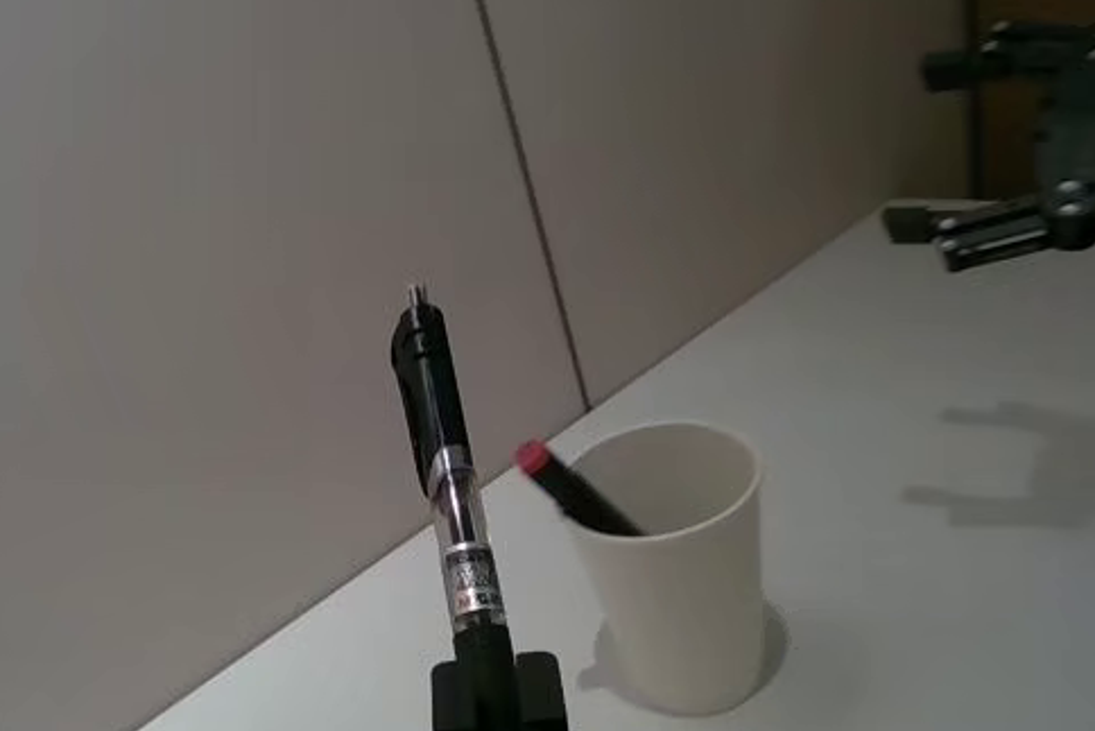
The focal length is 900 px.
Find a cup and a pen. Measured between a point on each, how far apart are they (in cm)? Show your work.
Cup: pixel (677, 587), depth ≈ 35.7 cm
Pen: pixel (492, 691), depth ≈ 16.5 cm
Gap across the image ≈ 8.5 cm
Depth gap = 35.7 - 16.5 = 19.2 cm
Straight-line distance = sqrt(gap across the image^2 + depth gap^2) = sqrt(8.5^2 + 19.2^2) = 21.0 cm
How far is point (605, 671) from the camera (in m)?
0.417
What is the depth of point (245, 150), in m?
0.458
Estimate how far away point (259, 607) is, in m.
0.519
